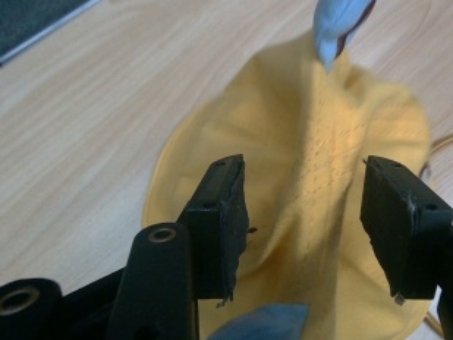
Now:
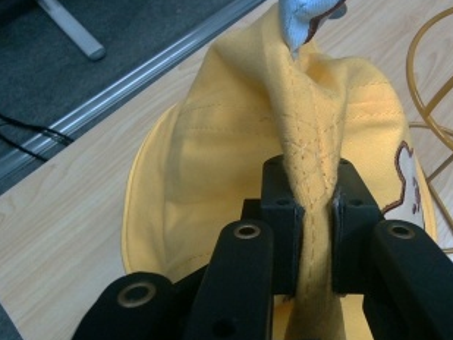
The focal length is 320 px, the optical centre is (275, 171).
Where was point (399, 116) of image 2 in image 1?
moved
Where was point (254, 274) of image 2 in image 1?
on the gripper
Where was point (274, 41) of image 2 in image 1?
moved
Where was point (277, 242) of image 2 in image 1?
on the gripper
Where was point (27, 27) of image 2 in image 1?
out of view
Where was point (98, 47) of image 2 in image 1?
out of view
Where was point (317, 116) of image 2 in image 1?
moved
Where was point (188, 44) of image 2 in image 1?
out of view
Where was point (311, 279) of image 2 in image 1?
moved
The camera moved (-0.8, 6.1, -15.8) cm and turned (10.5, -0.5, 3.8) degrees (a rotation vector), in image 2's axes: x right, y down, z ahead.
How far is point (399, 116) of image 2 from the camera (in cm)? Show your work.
Match in image 1: it moved, so can't triangulate
Depth ≈ 15.6 cm
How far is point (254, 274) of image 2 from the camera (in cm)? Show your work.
Match in image 1: it moves with the camera, so can't triangulate
Depth ≈ 6.0 cm
